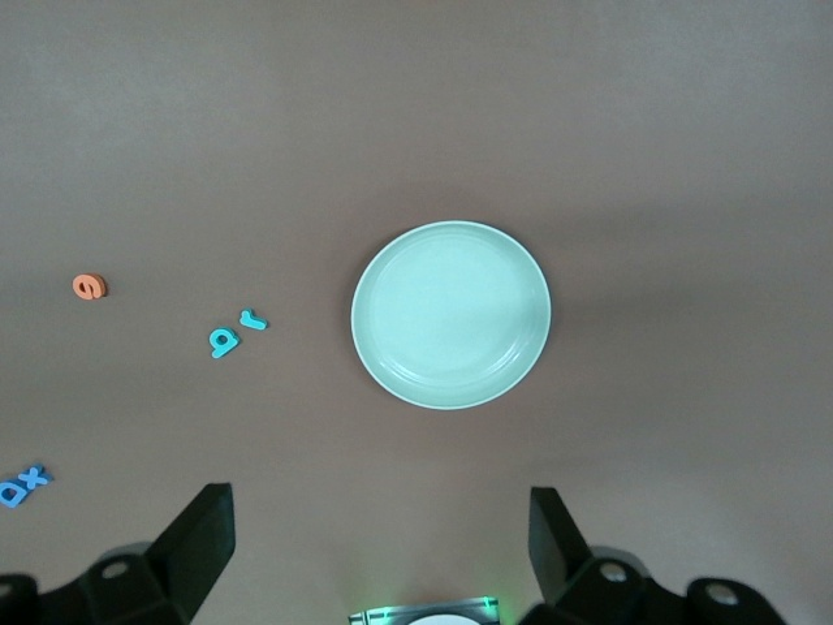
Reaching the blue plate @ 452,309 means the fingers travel 0.048 metres to the right, 0.024 metres up and 0.359 metres forward.
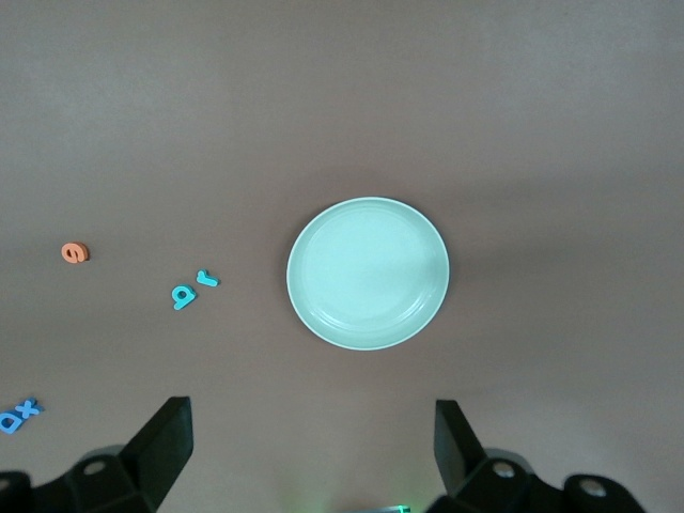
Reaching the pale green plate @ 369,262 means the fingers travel 0.045 metres to the right, 0.013 metres up and 0.361 metres forward.
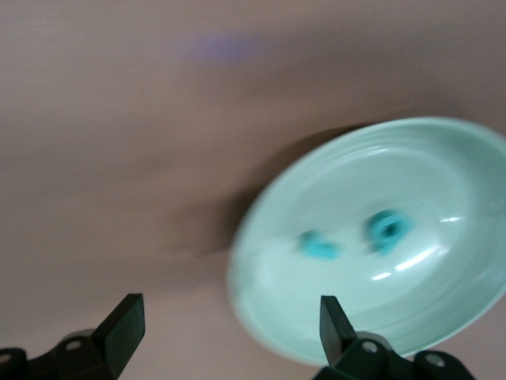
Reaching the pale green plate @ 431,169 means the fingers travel 0.123 metres to the right, 0.069 metres up and 0.036 metres forward.
